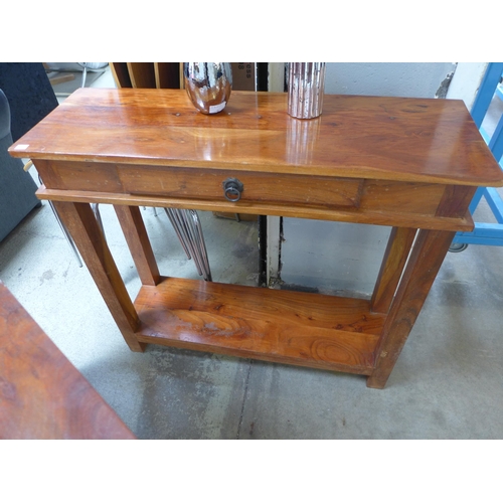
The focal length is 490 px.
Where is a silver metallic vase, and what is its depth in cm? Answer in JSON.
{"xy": [306, 90], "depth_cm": 109.3}
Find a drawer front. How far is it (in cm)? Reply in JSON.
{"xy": [248, 183], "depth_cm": 106.4}
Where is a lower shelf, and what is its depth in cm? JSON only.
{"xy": [260, 324], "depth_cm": 153.9}
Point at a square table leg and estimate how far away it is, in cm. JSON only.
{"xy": [101, 268], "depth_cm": 135.0}
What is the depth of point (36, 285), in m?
1.886
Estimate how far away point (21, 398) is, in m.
0.856
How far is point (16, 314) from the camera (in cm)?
95.9
